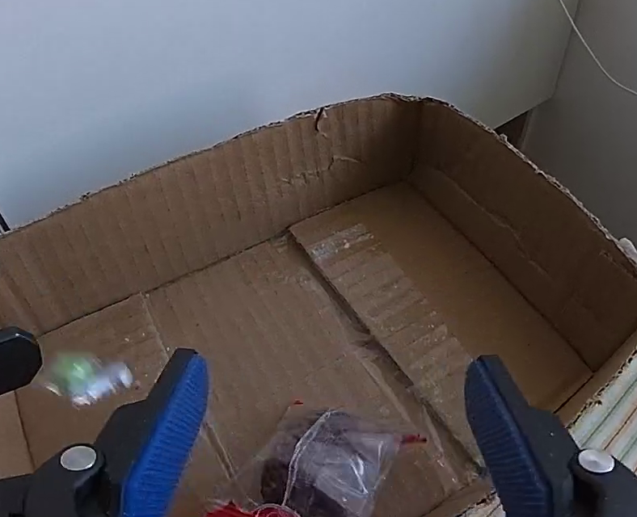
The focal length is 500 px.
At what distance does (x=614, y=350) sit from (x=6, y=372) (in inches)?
8.68

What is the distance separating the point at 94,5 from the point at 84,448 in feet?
0.689

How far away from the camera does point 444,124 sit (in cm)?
23.7

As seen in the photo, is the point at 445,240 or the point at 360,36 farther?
the point at 360,36

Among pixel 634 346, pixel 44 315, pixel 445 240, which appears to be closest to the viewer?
pixel 634 346

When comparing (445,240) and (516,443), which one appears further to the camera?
(445,240)

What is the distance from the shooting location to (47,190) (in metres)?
0.250

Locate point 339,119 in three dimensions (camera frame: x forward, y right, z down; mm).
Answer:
(236, 10, -67)

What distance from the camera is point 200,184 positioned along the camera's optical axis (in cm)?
21.6

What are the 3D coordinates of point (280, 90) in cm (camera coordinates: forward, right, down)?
(31.5, -2.5, -11.0)

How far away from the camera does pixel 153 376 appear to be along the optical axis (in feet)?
0.659

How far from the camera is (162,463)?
3.32 inches

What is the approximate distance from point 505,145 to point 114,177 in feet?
0.709

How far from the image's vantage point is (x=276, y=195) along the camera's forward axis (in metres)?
0.240

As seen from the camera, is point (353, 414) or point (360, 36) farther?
point (360, 36)

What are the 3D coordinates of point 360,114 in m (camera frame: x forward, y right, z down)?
(0.238, 0.021, -0.071)

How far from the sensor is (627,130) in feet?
1.633

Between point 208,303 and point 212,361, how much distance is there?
0.102 ft

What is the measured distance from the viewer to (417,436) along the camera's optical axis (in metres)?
0.187

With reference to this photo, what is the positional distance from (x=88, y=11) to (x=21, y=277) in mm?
129

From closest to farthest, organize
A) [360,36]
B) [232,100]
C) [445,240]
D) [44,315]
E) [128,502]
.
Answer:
[128,502]
[44,315]
[445,240]
[232,100]
[360,36]

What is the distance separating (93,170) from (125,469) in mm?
229

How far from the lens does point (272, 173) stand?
0.761 ft
